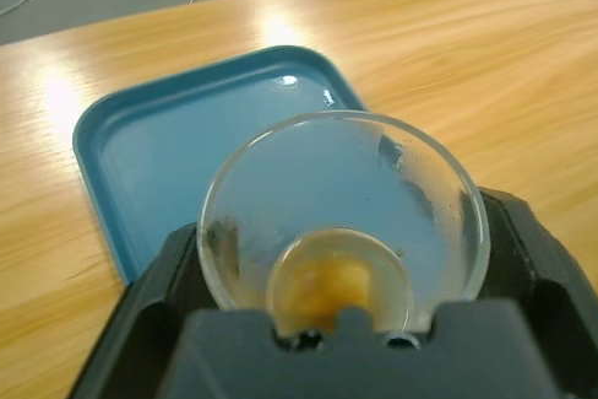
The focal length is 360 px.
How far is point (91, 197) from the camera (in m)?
0.194
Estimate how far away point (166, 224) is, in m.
0.202
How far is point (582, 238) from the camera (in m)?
0.234
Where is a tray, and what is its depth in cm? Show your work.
Pixel: (152, 143)
Edge pixels: (94, 206), (306, 49)
Size in the image = sqrt((306 - 94)^2 + (206 - 49)^2) = 264 px
Actual size ≈ 16.9 cm
Depth = focal length * actual size / size in the image = 360 * 16.9 / 264 = 23.0 cm
